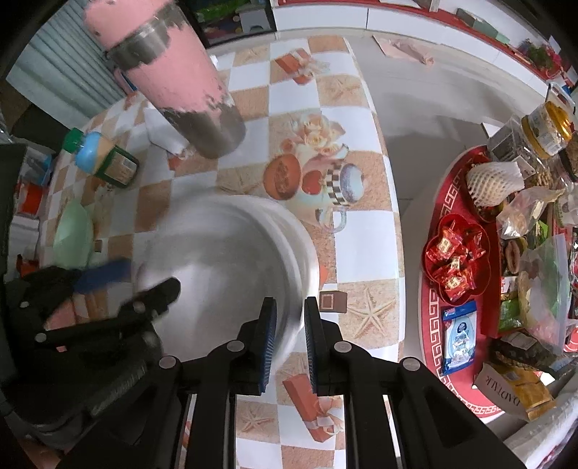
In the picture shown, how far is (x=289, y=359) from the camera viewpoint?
0.193 m

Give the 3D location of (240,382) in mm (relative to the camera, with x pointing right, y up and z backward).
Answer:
(-18, -47, -66)

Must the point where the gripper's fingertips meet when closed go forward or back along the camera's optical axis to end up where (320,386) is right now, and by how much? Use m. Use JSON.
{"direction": "back", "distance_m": 0.065}

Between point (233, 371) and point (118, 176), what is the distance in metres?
0.293

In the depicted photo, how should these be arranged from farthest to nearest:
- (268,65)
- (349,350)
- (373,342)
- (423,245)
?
(423,245), (268,65), (373,342), (349,350)

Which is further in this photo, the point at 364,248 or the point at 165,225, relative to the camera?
the point at 364,248

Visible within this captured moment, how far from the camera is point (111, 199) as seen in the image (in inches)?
9.98

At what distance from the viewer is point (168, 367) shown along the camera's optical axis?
6.3 cm

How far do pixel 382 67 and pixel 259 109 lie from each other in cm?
111.2

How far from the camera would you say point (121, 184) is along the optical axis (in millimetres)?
236

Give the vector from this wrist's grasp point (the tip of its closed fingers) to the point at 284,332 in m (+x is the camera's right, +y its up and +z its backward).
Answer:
(-0.006, -0.023, -0.017)

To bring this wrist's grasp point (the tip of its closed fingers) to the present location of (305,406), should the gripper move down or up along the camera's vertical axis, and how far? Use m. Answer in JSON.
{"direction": "down", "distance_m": 0.125}

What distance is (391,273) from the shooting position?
18.9cm

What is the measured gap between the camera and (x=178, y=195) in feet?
0.772

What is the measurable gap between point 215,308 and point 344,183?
0.160 m

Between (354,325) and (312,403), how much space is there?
92mm

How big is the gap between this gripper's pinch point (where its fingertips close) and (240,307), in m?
0.049

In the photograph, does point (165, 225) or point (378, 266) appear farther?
point (378, 266)

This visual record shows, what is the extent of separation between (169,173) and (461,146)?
111.1cm

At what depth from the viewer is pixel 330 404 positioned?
0.179 m

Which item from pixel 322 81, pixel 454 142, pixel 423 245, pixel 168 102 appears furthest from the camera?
pixel 454 142

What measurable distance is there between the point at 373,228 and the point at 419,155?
0.793 metres

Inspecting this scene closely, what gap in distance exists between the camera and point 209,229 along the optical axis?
0.151 m

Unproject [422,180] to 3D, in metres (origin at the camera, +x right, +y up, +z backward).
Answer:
(0.509, 0.258, -0.733)

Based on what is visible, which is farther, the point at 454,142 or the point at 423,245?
the point at 454,142

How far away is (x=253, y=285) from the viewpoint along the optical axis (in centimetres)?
15.8

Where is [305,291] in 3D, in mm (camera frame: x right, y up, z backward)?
(10, -31, -151)
